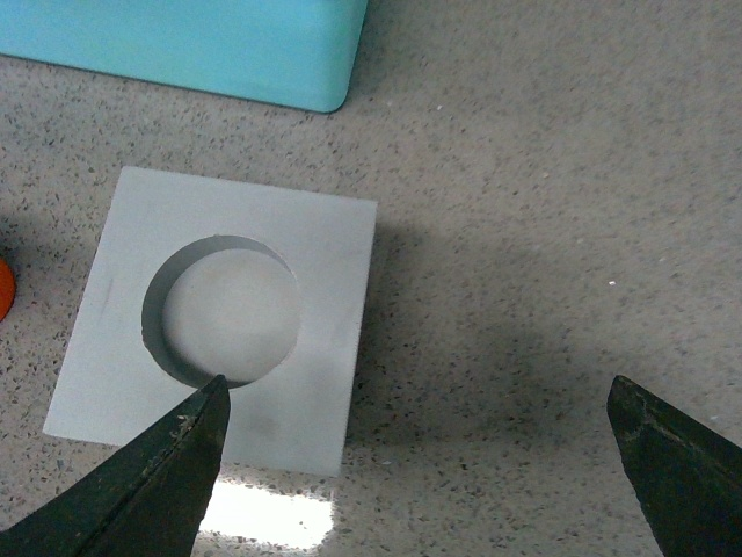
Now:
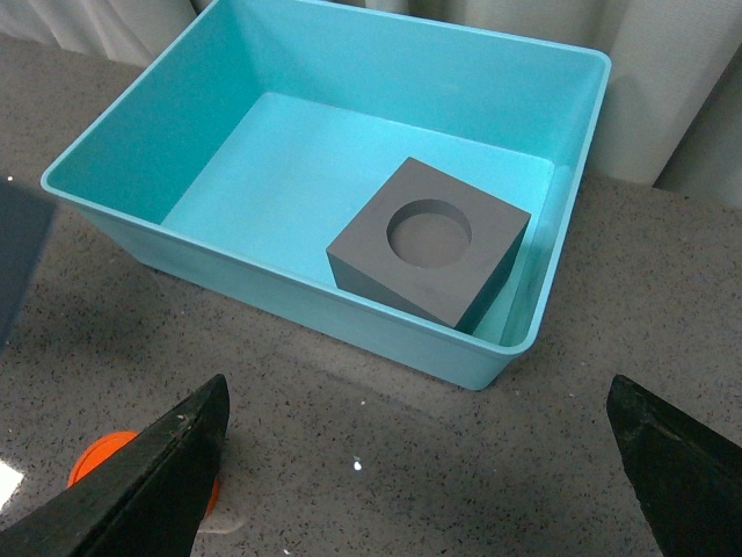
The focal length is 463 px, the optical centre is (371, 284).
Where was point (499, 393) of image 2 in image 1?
[355, 115]
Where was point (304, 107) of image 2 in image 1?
out of view
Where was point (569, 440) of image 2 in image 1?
[439, 151]
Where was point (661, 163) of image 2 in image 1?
out of view
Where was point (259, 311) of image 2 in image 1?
[24, 62]
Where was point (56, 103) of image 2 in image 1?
out of view
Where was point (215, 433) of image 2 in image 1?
on the gripper
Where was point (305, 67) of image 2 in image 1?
out of view
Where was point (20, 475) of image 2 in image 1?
out of view
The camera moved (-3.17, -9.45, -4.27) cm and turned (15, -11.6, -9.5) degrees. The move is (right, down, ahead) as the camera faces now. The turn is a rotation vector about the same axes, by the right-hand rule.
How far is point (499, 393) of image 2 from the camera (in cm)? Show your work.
Same point in image 1: (355, 115)
Lens distortion: small
Without the rotation = (355, 115) rotated by (-15, 11.6, 9.5) degrees = (465, 248)
Parallax in y = 248 - 393 = -145 px
Pixels from centre = 248 - 284 = -36 px
Depth = (focal length * move down - pixels from centre * move ahead) / parallax = (463 * (-9.45) - (-36) * (-4.27)) / (-145) = (-4375.35 - 153.72) / (-145) = -4529.07 / (-145) = 31.2 cm
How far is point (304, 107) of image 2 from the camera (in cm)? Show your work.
Same point in image 1: out of view, so can't triangulate
Depth ≈ 46.1 cm
